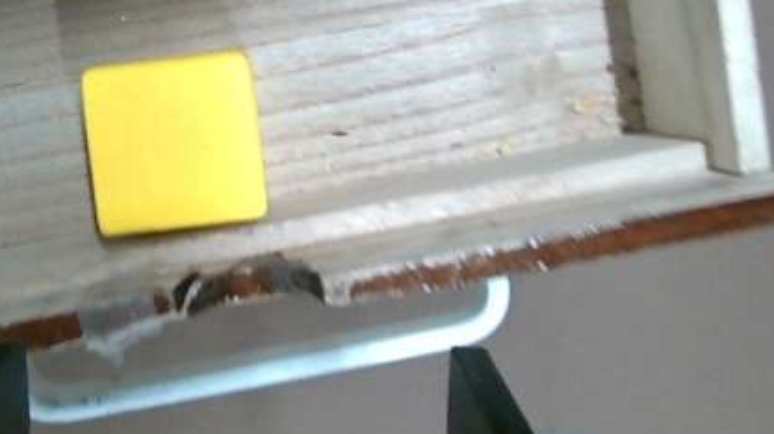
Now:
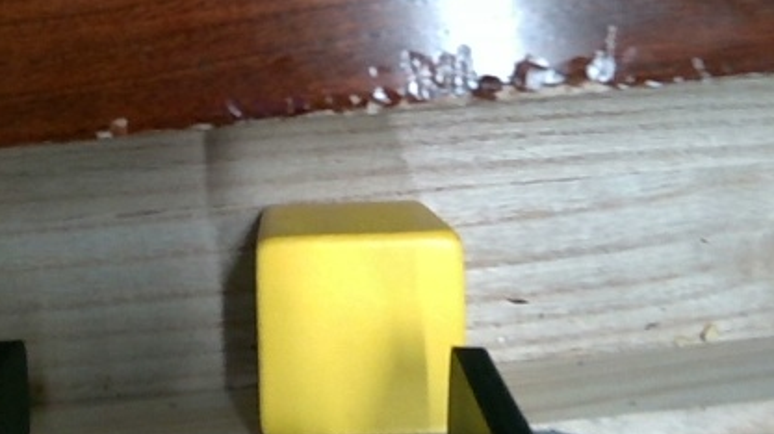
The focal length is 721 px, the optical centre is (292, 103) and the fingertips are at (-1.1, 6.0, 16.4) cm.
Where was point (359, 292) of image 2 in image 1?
[167, 106]
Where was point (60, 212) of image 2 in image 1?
out of view
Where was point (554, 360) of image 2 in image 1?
[373, 181]
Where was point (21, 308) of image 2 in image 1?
out of view
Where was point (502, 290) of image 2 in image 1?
[324, 125]
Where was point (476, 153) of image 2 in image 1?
[291, 10]
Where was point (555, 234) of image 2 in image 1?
[366, 74]
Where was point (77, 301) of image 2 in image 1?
out of view
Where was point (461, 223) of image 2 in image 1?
[284, 71]
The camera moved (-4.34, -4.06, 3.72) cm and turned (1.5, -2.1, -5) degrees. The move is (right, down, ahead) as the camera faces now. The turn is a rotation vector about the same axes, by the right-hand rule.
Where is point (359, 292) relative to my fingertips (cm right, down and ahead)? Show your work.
Match in image 1: (167, 106)
Lens distortion: small
Without the rotation = (167, 106) rotated by (-1.5, 2.1, 5) degrees = (193, 115)
Parallax in y = 115 − 292 = -177 px
Pixels from centre = 115 − 103 = 12 px
Depth = (focal length × move down − pixels from centre × move ahead) / parallax = (721 × (-4.06) − 12 × 3.72) / (-177) = (-2927.26 − 44.64) / (-177) = -2971.9 / (-177) = 16.8 cm
Right of the camera = (x − centre x) × depth / focal length = (359 − 292) × 16.8 / 721 = 1.6 cm
Down from the camera = (y − centre y) × depth / focal length = (292 − 103) × 16.8 / 721 = 4.4 cm
Offset = (right, down, depth) − fingertips = (1.6, 4.4, 16.8) − (-1.1, 6.0, 16.4) = (2.7, -1.6, 0.4) cm
Between the fingers? maybe
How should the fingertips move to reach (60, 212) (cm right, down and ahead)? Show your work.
Match in image 1: out of view, so can't triangulate
Estimated depth ≈ 21.4 cm
Right of the camera = (x − centre x) × depth / focal length = (60 − 292) × 21.4 / 721 = -6.9 cm
Down from the camera = (y − centre y) × depth / focal length = (212 − 103) × 21.4 / 721 = 3.2 cm
Offset = (right, down, depth) − fingertips = (-6.9, 3.2, 21.4) − (-1.1, 6.0, 16.4) = (-5.8, -2.8, 5.0) cm
Between the fingers? no
